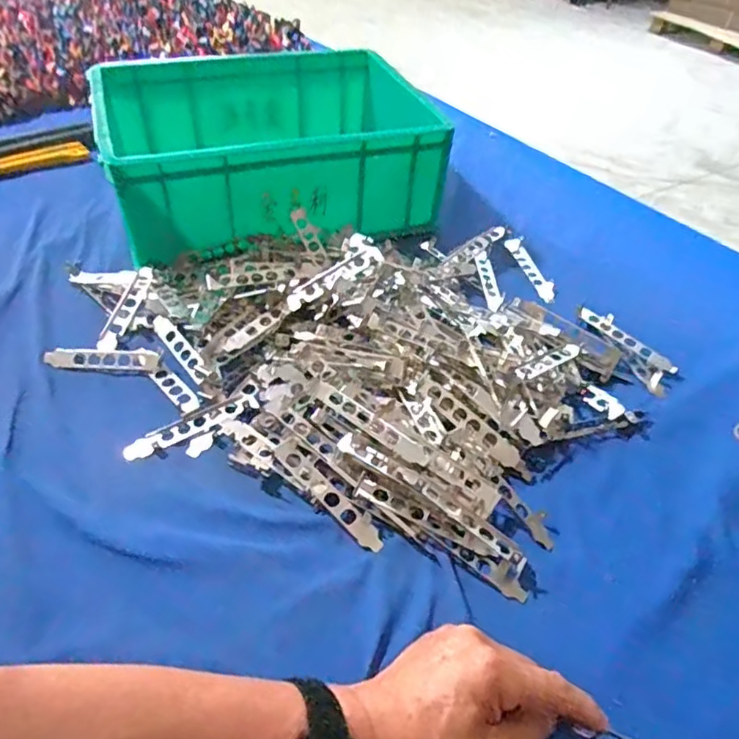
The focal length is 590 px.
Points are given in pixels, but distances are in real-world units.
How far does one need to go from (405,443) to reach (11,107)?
97.1 cm

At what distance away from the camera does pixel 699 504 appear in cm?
50.4

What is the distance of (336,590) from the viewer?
1.435ft

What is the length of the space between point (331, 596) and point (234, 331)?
29.8 centimetres

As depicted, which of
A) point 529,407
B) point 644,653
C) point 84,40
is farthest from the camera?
point 84,40

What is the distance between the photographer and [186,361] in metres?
0.596

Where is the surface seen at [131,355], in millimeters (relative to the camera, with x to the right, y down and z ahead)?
(-241, -14, 596)

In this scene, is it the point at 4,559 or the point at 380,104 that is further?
the point at 380,104

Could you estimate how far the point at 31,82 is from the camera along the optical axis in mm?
1048

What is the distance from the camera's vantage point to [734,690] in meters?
0.394

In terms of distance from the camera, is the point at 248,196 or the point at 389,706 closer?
the point at 389,706

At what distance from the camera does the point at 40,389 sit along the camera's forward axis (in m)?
0.571

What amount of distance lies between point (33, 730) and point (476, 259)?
2.127ft

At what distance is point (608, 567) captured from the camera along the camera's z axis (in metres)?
0.459

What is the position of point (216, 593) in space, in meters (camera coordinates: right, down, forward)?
(-0.113, 0.165, 0.434)

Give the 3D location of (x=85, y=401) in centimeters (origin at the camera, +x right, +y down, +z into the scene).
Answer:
(-26.9, 3.0, 55.7)

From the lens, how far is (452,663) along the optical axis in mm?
337

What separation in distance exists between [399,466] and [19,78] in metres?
1.053

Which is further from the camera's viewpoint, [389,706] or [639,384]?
[639,384]

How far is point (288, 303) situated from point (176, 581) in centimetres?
29.8

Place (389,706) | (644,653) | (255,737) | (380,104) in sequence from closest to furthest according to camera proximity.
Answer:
(255,737) < (389,706) < (644,653) < (380,104)

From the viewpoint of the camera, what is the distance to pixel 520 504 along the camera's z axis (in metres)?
0.487

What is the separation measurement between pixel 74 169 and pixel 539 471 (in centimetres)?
77.8
